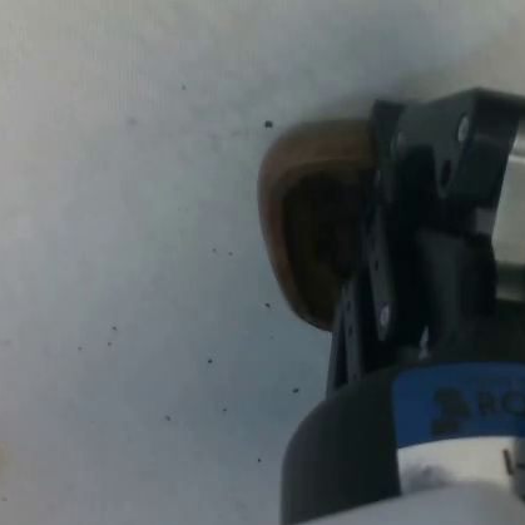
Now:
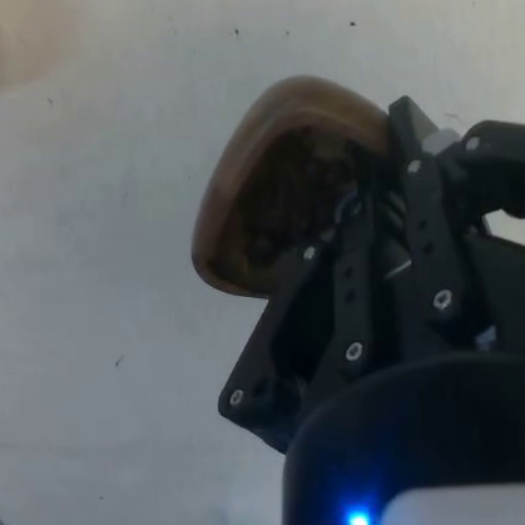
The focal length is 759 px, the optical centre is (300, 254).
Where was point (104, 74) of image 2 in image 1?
[45, 472]
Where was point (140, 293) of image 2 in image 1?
out of view
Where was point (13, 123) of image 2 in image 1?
out of view
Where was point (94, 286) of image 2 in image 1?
out of view
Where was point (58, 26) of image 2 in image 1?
out of view
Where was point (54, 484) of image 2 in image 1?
out of view
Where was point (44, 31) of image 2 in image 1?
out of view
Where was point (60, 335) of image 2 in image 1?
out of view
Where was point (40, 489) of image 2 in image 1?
out of view
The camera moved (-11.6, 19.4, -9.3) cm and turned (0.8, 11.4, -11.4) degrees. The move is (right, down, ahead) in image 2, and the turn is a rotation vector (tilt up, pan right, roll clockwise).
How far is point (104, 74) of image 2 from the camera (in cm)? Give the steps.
In image 1: (45, 472)
Lens distortion: small
Corrected for the turn = (45, 472) rotated by (-0.8, -11.4, 11.4) degrees = (-183, 429)
Parallax in y = 429 − 74 = 355 px
Pixels from centre = 429 − 254 = 175 px
Depth = (focal length × move down − pixels from centre × move ahead) / parallax = (759 × 19.4 − 175 × (-9.3)) / 355 = (14724.6 − (-1627.5)) / 355 = 16352.1 / 355 = 46.1 cm
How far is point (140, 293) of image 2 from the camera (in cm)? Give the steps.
In image 1: out of view, so can't triangulate
Depth ≈ 58.6 cm
